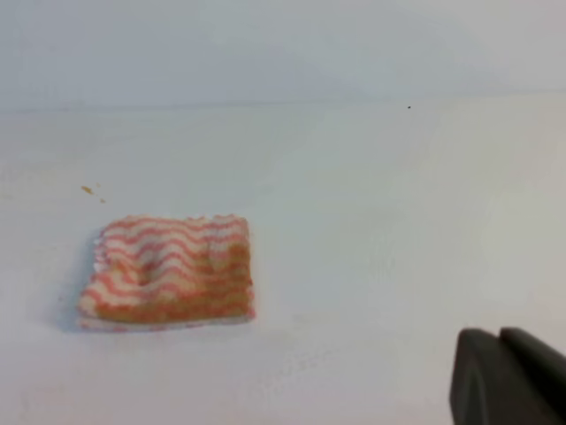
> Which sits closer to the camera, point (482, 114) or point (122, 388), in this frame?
I'd say point (122, 388).
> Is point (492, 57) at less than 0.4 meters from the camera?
no
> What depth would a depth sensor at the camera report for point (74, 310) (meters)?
Maybe 0.35 meters.
